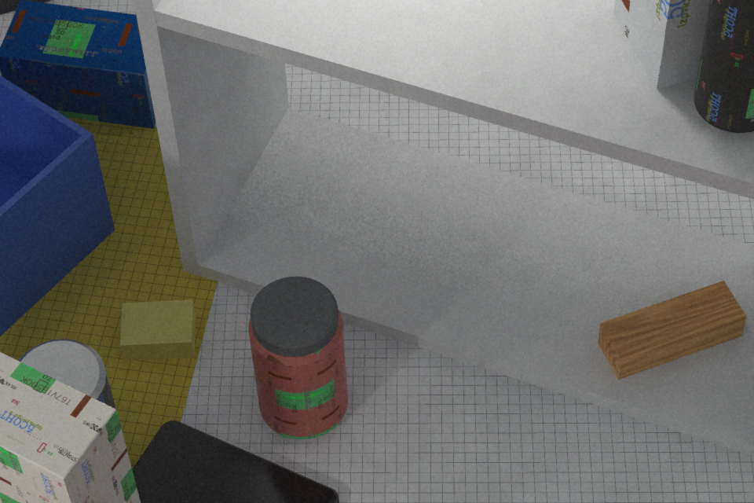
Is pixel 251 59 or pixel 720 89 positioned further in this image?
pixel 251 59

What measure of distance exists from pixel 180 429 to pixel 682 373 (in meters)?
0.378

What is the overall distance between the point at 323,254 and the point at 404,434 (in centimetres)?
17.0

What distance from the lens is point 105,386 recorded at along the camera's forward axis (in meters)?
1.267

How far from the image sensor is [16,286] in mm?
1416

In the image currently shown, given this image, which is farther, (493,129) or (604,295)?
(493,129)

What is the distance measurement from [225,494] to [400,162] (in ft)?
1.087

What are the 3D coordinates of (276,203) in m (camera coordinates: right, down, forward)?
(-0.081, -0.038, 1.486)

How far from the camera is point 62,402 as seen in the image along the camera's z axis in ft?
3.756

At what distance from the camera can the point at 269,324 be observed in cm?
128.2

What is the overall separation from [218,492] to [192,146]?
25.5cm

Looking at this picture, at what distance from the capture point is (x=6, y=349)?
1.426 meters

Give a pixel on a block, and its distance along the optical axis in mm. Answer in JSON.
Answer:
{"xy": [671, 329], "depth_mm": 1372}

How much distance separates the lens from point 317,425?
1.353m

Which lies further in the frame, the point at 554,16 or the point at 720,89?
the point at 554,16

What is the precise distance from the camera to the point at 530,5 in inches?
47.95

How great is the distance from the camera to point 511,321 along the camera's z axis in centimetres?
141.2

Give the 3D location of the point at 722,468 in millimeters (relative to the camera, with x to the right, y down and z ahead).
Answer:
(253, 159, 1348)
